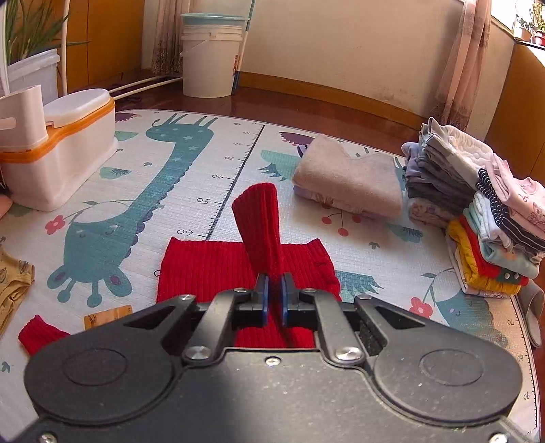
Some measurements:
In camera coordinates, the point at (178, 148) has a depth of 70 centimetres.
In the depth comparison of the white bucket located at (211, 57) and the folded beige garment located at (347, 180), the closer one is the folded beige garment.
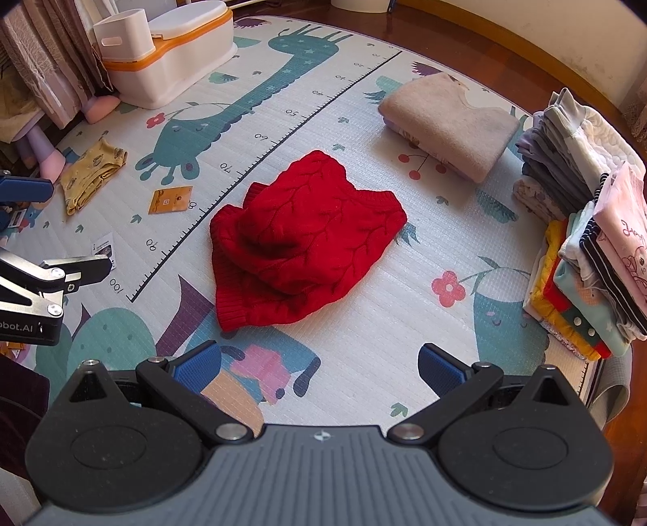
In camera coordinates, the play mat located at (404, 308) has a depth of 44 centimetres.
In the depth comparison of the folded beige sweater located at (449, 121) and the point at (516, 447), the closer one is the point at (516, 447).
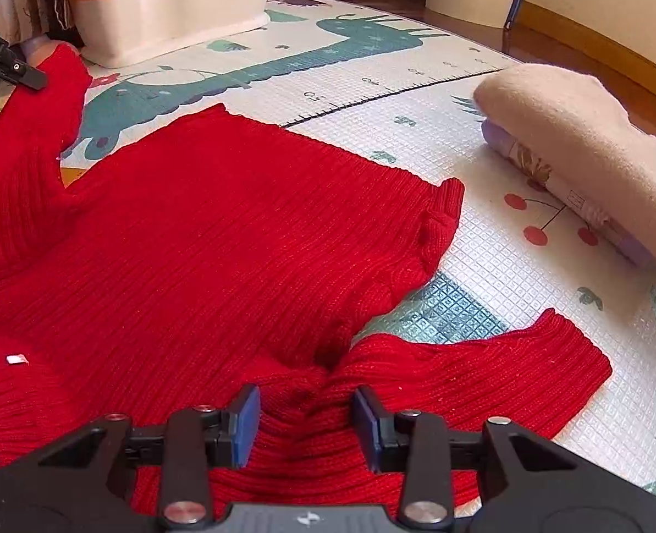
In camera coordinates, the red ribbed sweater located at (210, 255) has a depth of 26 centimetres.
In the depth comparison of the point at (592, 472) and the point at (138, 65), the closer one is the point at (592, 472).
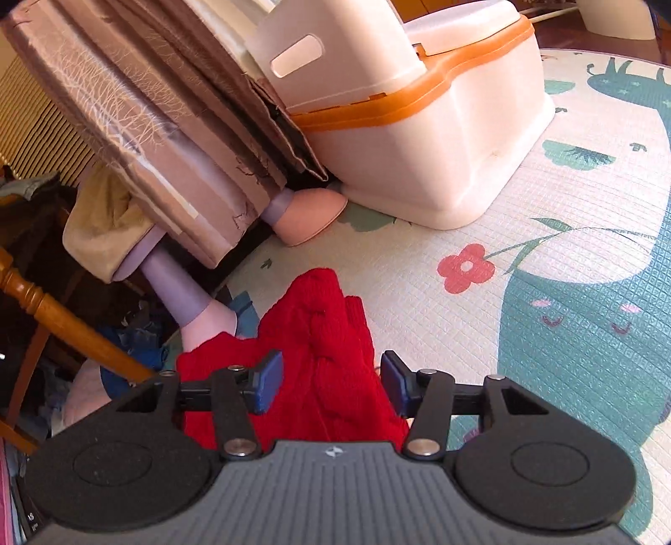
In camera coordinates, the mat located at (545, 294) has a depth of 22 centimetres.
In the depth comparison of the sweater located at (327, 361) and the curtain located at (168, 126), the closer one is the sweater.
